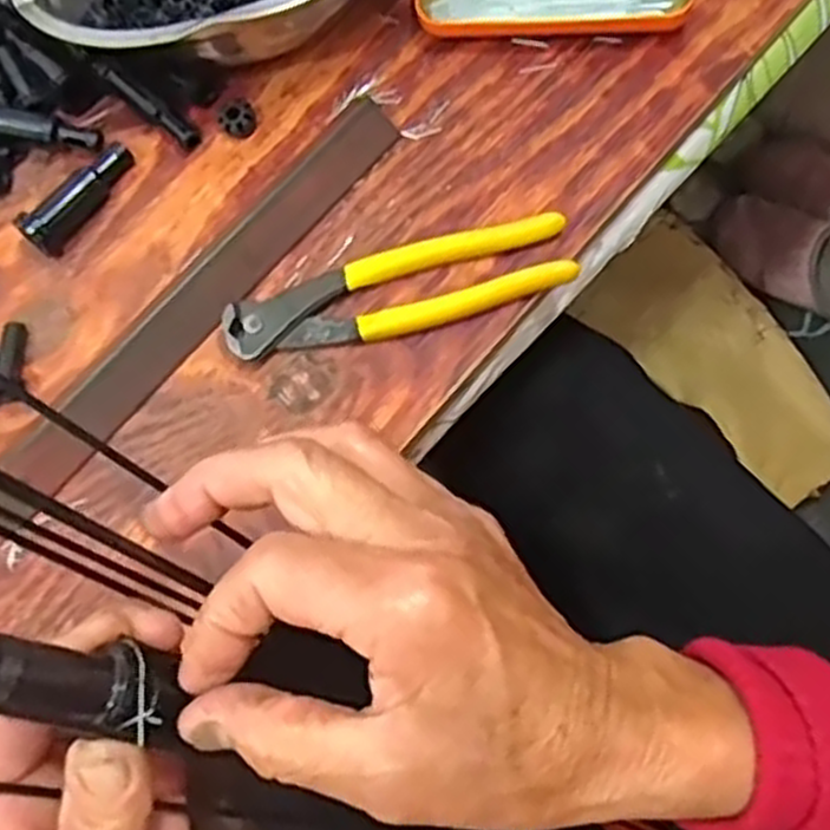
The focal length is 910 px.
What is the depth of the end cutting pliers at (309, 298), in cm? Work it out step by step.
Edges: (219, 328), (565, 227)
True size across the line of sight ≈ 16.9 cm
Size in pixels = √((565 − 219)² + (328 − 227)²) = 360 px
Distance from the camera = focal length × true size / size in pixels = 910 × 16.9 / 360 = 42.7 cm
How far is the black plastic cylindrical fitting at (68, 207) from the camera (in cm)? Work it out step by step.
Edges: (120, 143), (33, 245)
True size across the line of sight ≈ 6.7 cm
Size in pixels = √((120 − 33)² + (245 − 143)²) = 134 px
Distance from the camera = focal length × true size / size in pixels = 910 × 6.7 / 134 = 45.5 cm
